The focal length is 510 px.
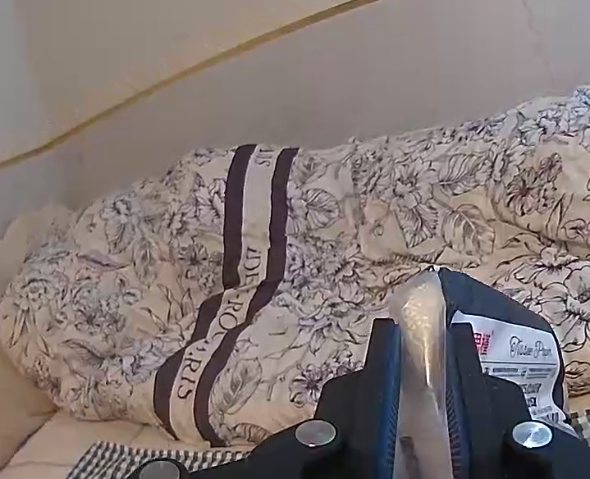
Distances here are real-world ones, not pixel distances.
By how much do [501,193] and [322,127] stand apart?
668mm

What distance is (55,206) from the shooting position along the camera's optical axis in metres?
1.775

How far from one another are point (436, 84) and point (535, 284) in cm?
73.9

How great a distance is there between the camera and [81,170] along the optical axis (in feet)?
5.728

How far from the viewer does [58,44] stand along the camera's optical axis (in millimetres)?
1633

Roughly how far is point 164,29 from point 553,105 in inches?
45.49

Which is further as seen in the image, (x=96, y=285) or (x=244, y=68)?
(x=244, y=68)

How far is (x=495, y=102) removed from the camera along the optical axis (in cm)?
113.7

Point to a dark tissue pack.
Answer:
(504,351)

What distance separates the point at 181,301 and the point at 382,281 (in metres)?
0.413

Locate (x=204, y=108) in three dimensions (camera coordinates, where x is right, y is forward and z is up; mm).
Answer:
(-276, 1448, 374)

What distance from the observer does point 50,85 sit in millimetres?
1707

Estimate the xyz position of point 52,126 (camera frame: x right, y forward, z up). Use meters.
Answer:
(-0.953, 1.764, 0.401)

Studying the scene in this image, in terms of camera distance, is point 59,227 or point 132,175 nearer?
point 59,227

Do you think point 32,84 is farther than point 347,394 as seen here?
Yes

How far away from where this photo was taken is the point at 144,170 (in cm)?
161.6

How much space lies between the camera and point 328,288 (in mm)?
886

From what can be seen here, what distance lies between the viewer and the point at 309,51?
1269 mm
